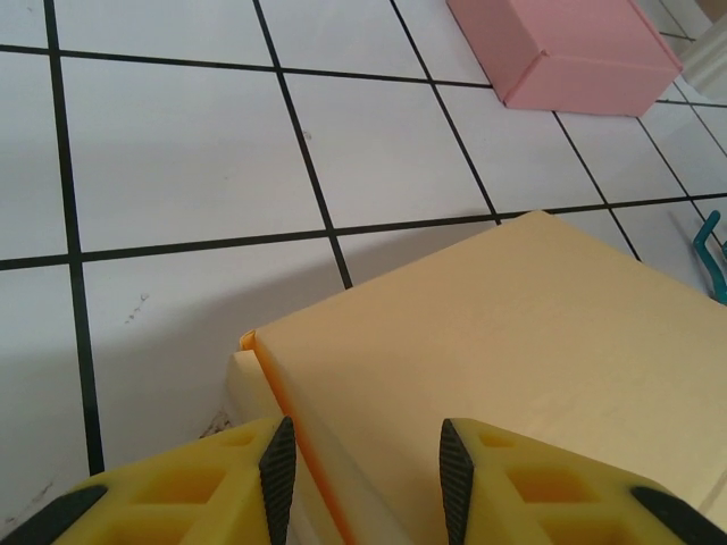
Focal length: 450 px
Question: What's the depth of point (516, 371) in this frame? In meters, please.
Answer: approximately 0.132m

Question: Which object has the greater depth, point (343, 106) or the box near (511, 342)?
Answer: point (343, 106)

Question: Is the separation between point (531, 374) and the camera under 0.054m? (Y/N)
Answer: N

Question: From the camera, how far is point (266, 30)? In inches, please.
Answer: approximately 9.7in

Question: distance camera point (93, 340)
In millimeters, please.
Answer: approximately 148mm

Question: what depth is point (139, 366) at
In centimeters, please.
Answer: approximately 15.0cm

